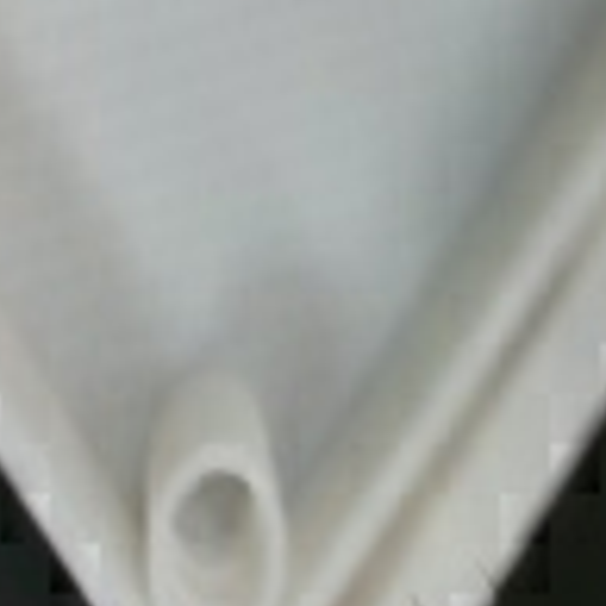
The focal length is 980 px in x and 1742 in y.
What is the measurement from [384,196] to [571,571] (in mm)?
90

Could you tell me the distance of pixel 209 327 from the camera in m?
0.255

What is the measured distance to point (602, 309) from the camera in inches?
9.59

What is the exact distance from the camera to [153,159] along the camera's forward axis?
0.243m

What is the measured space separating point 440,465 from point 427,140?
1.85 inches

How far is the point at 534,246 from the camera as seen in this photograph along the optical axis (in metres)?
0.238

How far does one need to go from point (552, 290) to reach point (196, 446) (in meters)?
0.089

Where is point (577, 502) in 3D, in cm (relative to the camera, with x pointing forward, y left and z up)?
(28.8, -8.0, -3.2)

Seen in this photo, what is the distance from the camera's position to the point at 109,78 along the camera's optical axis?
0.237 meters

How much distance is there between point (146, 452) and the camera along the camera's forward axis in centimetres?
25.8

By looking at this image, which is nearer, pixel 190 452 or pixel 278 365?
pixel 190 452

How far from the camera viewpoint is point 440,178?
0.845 feet

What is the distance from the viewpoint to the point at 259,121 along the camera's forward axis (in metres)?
0.246

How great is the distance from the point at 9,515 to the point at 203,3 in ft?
0.296

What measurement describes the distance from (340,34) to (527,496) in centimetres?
8.1

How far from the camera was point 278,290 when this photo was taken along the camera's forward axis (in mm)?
256

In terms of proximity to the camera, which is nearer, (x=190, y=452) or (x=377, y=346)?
(x=190, y=452)

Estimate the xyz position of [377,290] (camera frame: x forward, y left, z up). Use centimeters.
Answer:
(26.1, -2.0, 0.2)

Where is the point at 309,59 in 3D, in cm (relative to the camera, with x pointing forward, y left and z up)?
(24.5, -0.2, 3.4)

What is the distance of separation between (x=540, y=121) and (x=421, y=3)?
0.121 feet
